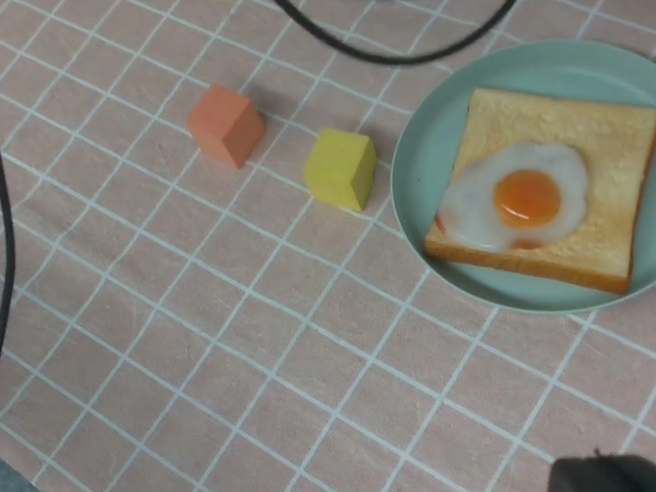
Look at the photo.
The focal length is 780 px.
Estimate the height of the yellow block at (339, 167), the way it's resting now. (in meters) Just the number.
0.037
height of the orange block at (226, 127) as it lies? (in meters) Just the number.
0.038
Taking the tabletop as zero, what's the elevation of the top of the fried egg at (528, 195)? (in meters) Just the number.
0.031
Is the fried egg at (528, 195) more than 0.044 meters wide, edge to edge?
Yes
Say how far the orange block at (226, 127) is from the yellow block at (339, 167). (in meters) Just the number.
0.085
